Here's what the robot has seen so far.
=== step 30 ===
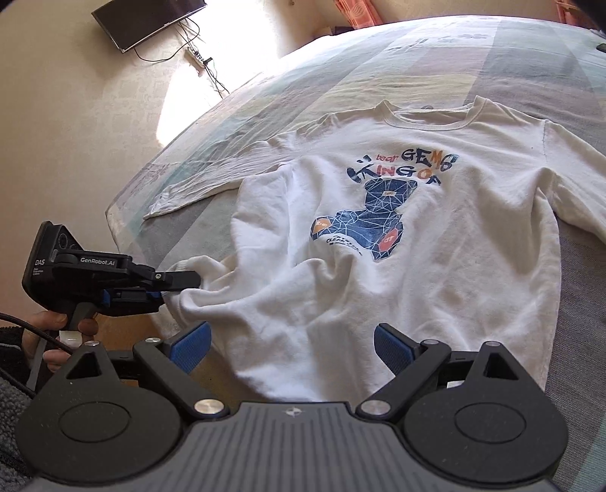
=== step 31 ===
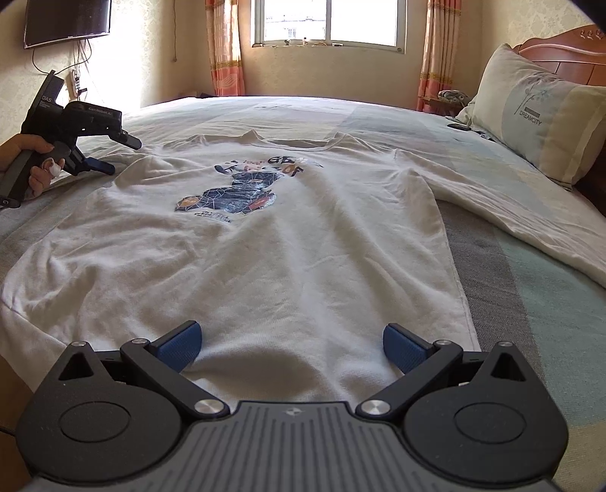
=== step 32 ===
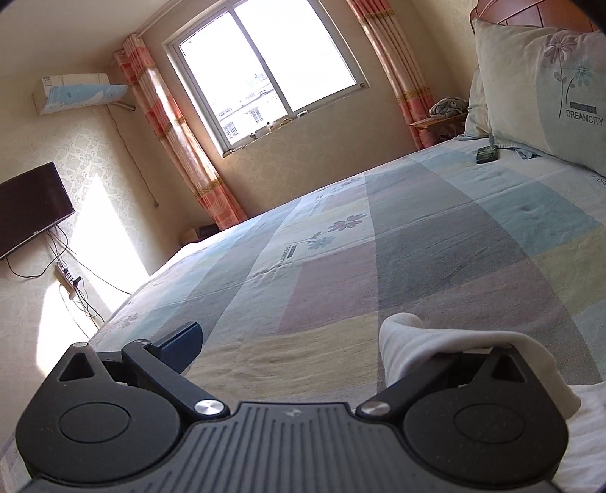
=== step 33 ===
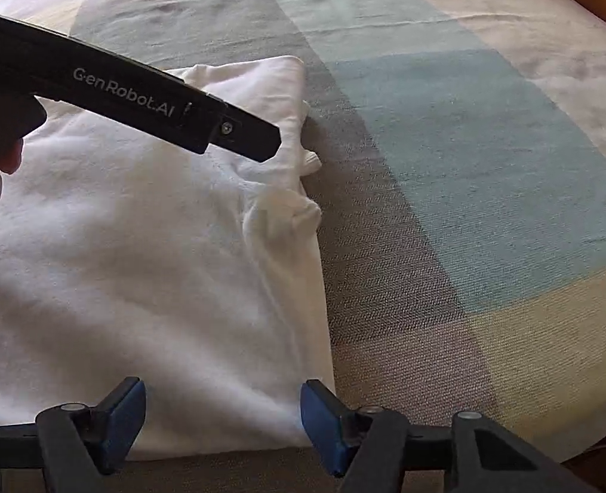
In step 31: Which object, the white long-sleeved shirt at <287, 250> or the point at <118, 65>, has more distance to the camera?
The point at <118, 65>
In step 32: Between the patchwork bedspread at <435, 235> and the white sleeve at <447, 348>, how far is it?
About 45.2 centimetres
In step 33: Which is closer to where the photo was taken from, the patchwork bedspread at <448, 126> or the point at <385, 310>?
The point at <385, 310>
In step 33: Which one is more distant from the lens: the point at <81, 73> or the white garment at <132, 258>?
The white garment at <132, 258>
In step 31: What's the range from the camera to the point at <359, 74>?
About 206.0 centimetres
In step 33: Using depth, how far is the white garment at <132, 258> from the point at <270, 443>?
About 10.4 centimetres
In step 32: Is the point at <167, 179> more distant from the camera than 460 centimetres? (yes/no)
No
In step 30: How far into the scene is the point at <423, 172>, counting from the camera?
About 27.9 centimetres
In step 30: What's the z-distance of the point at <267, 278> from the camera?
About 26.3 centimetres
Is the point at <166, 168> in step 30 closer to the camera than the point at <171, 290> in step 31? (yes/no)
No
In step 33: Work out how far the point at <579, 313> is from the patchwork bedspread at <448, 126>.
About 14.9 centimetres
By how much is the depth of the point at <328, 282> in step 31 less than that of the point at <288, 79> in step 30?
66.5 centimetres
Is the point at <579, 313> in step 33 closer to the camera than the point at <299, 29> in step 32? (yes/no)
Yes
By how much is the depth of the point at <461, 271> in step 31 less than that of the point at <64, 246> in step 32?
125.0 centimetres
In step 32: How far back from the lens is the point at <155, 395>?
About 5.7 centimetres
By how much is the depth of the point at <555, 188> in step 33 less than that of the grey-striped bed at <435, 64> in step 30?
20.0 centimetres
